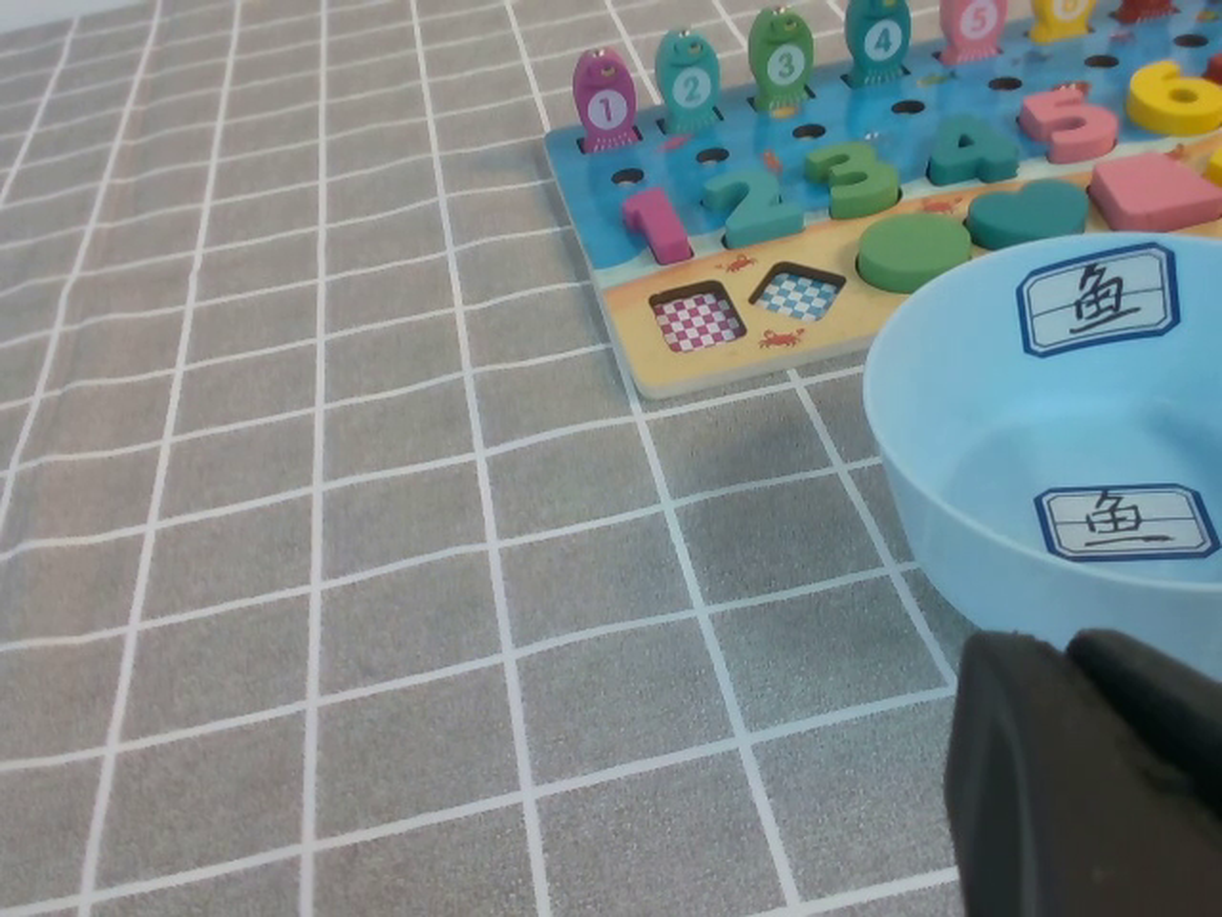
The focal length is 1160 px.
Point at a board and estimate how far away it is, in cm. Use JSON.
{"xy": [718, 316], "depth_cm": 40.2}
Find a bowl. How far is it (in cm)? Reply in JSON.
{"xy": [1045, 381], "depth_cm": 33.9}
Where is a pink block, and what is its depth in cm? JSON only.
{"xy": [1148, 191], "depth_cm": 40.2}
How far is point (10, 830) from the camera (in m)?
0.29
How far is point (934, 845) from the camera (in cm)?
24.9
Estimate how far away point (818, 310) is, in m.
0.40
